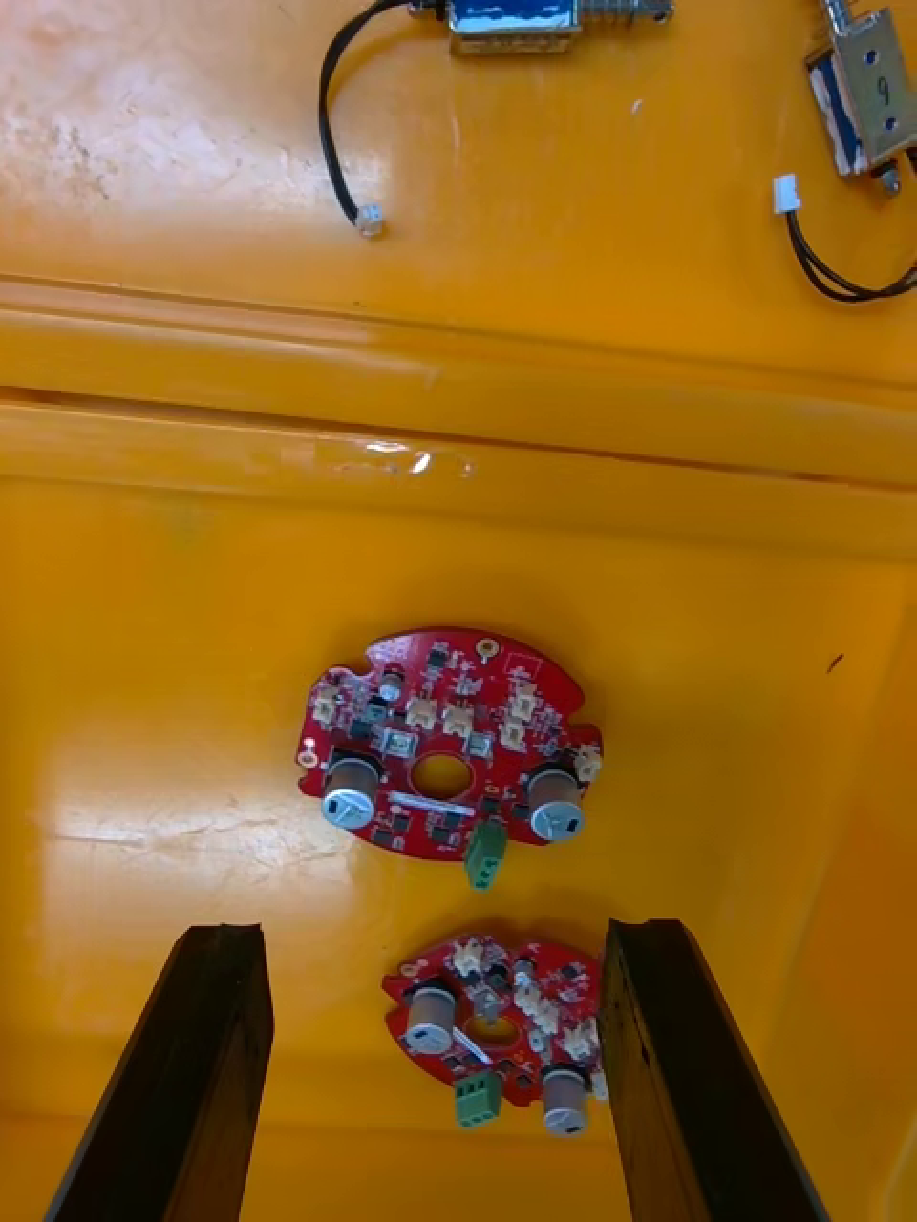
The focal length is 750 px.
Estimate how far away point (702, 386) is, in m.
0.15
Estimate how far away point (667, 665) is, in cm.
23.5
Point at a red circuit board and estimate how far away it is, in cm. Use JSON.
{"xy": [472, 697], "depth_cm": 22.3}
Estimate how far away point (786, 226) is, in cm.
19.5
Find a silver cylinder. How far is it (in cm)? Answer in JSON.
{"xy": [554, 804], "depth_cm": 22.1}
